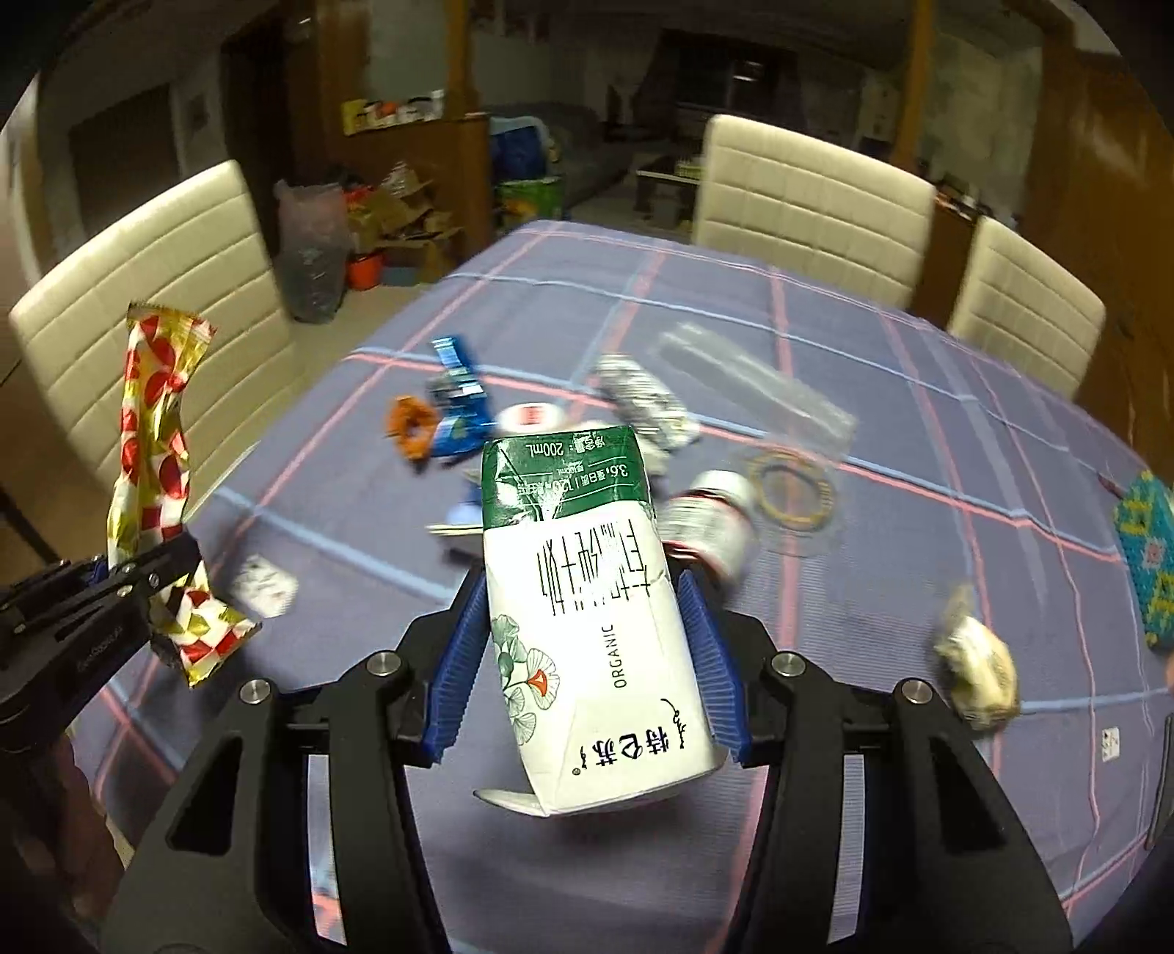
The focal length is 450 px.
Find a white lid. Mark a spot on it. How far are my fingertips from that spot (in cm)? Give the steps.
Where the fingertips would meet: pixel (589, 595), depth ≈ 12.9 cm
White lid: pixel (727, 485), depth ≈ 21.6 cm
Ahead = object depth − fingertip depth = 21.6 − 12.9 = 8.7 cm
Right of the fingertips ≈ 6.9 cm
Down from the fingertips ≈ -2.9 cm
Total distance = √(ahead² + right² + down²) = √(8.7² + 6.9² + (-2.9)²) = 11.5 cm
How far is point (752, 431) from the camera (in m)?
0.298
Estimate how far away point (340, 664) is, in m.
0.175
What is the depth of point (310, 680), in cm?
16.7
